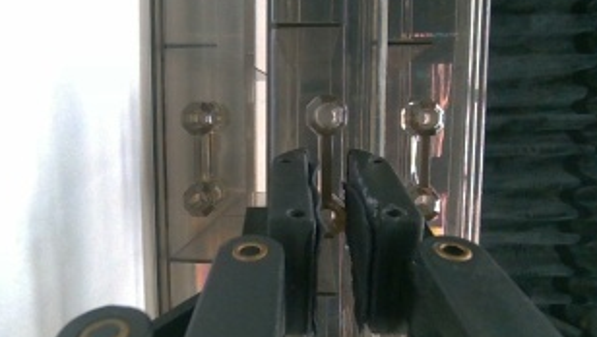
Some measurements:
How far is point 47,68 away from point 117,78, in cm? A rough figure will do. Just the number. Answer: 3
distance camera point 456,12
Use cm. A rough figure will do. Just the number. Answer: 13
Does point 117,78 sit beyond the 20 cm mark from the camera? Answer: no
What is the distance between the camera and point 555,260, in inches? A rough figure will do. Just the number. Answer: 84
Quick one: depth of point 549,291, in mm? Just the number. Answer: 2145
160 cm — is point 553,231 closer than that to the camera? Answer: no
